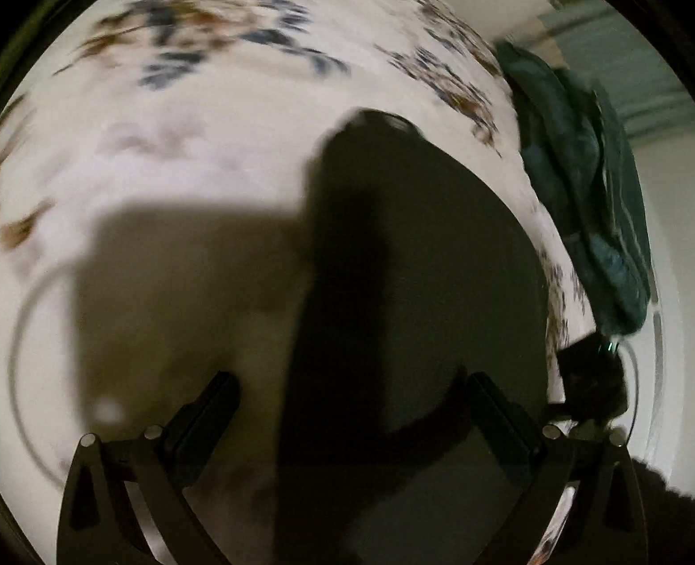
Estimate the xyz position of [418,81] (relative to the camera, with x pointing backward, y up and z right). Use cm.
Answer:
(-21.2, 20.3, 6.9)

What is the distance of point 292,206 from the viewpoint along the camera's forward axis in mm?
106

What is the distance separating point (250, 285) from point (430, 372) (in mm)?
83

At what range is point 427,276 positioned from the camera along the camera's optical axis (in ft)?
0.406

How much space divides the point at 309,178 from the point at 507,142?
0.395 m

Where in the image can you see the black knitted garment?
(394, 281)

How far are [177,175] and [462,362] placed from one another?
14.8cm

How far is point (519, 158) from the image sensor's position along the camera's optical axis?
0.363 metres

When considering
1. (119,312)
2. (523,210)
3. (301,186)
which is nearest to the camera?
(119,312)

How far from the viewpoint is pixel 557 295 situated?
1.134 ft

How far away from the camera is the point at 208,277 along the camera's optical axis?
85 millimetres

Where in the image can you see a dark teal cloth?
(585,206)

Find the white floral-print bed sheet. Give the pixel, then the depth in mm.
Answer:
[194, 148], 83 mm

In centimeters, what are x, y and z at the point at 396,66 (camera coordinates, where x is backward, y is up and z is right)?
(-19.4, 20.3, 4.4)

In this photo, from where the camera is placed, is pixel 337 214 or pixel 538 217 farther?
pixel 538 217

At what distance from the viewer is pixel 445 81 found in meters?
0.263

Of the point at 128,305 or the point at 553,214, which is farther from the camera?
the point at 553,214

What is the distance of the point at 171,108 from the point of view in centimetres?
7.7

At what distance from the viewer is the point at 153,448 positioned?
2.01 inches

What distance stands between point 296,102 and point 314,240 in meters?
0.076
